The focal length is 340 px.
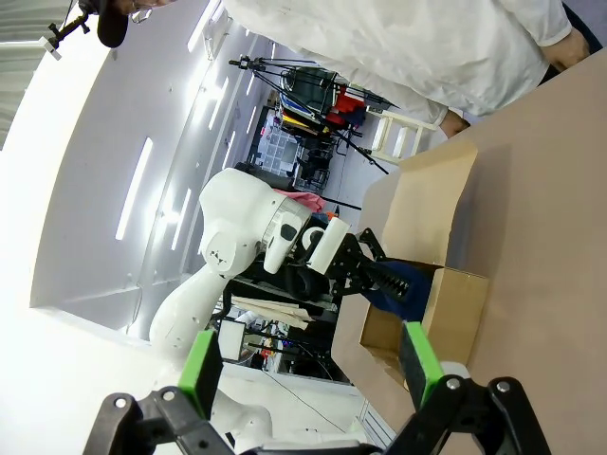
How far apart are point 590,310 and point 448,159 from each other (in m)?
0.332

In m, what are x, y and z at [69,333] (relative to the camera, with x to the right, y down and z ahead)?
(-1.450, 0.606, 1.709)

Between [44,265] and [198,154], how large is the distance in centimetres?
360.8

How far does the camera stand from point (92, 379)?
169.3 cm

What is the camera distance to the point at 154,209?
13.022ft

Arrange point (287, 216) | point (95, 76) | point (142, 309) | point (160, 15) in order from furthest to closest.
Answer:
point (142, 309), point (160, 15), point (95, 76), point (287, 216)

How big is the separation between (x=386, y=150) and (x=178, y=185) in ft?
10.234

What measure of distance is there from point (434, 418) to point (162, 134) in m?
4.039

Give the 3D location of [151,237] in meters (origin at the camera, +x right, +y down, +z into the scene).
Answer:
(-1.962, 0.029, 4.098)

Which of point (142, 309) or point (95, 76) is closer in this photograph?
point (95, 76)

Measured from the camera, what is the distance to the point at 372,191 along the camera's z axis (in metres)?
1.113

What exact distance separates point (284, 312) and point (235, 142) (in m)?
3.914

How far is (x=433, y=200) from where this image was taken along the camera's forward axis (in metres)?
0.517

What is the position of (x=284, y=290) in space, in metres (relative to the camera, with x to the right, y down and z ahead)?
(-0.127, 0.344, 2.111)

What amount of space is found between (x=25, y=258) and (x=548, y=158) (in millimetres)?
2529

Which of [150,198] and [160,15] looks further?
[150,198]

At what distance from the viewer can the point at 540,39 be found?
1.288ft

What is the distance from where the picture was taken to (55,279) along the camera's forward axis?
201.1 cm

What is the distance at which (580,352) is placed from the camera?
25.3 cm

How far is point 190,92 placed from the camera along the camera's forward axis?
158.75 inches

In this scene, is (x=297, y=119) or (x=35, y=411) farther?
(x=297, y=119)

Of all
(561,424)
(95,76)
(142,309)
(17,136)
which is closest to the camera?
(561,424)

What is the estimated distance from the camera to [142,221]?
3.695 m
